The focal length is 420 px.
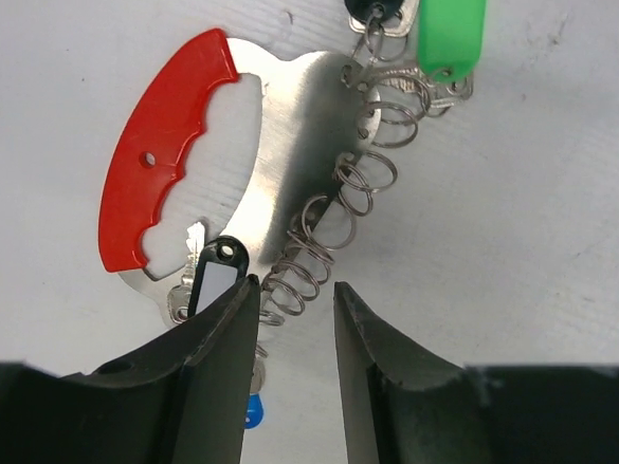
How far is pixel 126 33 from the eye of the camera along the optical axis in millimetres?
160

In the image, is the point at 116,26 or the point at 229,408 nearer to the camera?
the point at 229,408

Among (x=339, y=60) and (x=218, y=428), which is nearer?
(x=218, y=428)

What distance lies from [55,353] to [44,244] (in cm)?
6.4

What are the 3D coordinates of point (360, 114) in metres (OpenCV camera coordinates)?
(0.020, -0.046, 0.162)

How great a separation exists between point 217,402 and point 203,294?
11.0 centimetres

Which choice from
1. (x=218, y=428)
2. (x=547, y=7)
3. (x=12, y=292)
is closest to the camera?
(x=218, y=428)

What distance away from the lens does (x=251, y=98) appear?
0.165 metres

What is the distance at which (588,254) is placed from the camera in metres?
0.175

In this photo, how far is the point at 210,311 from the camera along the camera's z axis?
0.109 metres

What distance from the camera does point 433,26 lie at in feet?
0.485

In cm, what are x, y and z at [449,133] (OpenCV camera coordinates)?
(5.5, -3.8, 16.3)

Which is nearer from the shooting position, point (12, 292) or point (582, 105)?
point (582, 105)

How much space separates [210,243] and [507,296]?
0.441ft

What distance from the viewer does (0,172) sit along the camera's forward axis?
0.185m

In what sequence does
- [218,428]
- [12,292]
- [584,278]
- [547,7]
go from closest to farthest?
[218,428]
[547,7]
[584,278]
[12,292]

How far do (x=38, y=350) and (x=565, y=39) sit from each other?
280 millimetres

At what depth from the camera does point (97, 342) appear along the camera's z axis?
0.213m

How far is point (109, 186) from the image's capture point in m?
0.180

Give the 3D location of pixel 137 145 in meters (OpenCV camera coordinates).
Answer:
(-0.072, -0.036, 0.173)

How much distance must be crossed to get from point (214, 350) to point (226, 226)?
0.104 m

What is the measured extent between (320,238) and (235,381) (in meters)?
0.088

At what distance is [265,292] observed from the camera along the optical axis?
7.60 inches
